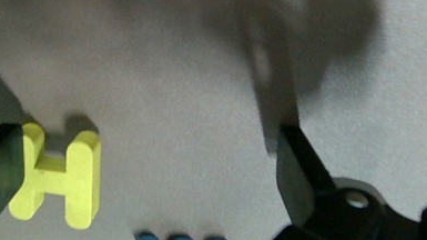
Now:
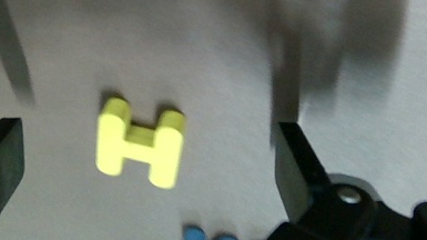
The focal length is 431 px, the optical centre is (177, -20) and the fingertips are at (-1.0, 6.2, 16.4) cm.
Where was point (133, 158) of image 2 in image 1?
[46, 191]
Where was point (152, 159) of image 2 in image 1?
[66, 188]
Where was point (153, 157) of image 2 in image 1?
[66, 185]
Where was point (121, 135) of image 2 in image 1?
[32, 163]
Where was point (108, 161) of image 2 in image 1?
[20, 202]
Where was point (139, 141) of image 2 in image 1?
[50, 167]
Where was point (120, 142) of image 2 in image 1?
[31, 173]
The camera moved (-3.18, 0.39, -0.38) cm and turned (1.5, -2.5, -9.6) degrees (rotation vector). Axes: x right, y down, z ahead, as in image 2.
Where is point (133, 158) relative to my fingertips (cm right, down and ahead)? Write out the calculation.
Match in image 1: (46, 191)
Lens distortion: small
Without the rotation = (46, 191) rotated by (-1.5, 2.5, 9.6) degrees = (31, 179)
Disparity in x = 31 - 133 = -102 px
Pixels from centre = 31 - 177 = -146 px
Depth = (focal length * move right - pixels from centre * move ahead) / disparity = (431 * (-3.18) - (-146) * (-0.38)) / (-102) = (-1370.58 - 55.48) / (-102) = -1426.06 / (-102) = 14.0 cm
Right of the camera = (x - centre x) * depth / focal length = (133 - 177) * 14.0 / 431 = -1.4 cm
Down from the camera = (y - centre y) * depth / focal length = (158 - (-20)) * 14.0 / 431 = 5.8 cm
Offset = (right, down, depth) - fingertips = (-1.4, 5.8, 14.0) - (-1.0, 6.2, 16.4) = (-0.4, -0.4, -2.4) cm
Would closing now pinch that exact spot? yes
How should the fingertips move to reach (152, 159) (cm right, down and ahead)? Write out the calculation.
Match in image 1: (66, 188)
Lens distortion: small
Without the rotation = (66, 188) rotated by (-1.5, 2.5, 9.6) degrees = (51, 179)
Disparity in x = 51 - 152 = -101 px
Pixels from centre = 51 - 177 = -126 px
Depth = (focal length * move right - pixels from centre * move ahead) / disparity = (431 * (-3.18) - (-126) * (-0.38)) / (-101) = (-1370.58 - 47.88) / (-101) = -1418.46 / (-101) = 14.0 cm
Right of the camera = (x - centre x) * depth / focal length = (152 - 177) * 14.0 / 431 = -0.8 cm
Down from the camera = (y - centre y) * depth / focal length = (159 - (-20)) * 14.0 / 431 = 5.8 cm
Offset = (right, down, depth) - fingertips = (-0.8, 5.8, 14.0) - (-1.0, 6.2, 16.4) = (0.2, -0.4, -2.4) cm
Would closing now pinch that exact spot? yes
